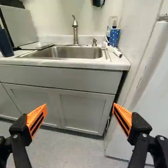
The range from the camera to the cabinet @ 59,78 is five hundred thirty-seven millimetres.
The depth of the tabletop @ 69,63 is four hundred seventy-six millimetres.
As for the microwave @ 16,26 and point 7,55, the farther away is the microwave @ 16,26.
The distance between the lens and point 57,92 is six hundred six millimetres.
When the sink @ 65,52 and point 60,80 are compared by camera distance, the farther is the sink @ 65,52.
The camera's distance to point 12,92 is greater than its distance to point 112,88 by one hundred sixty-seven millimetres.
The camera is separated from point 31,28 by eight hundred seventy-four millimetres.
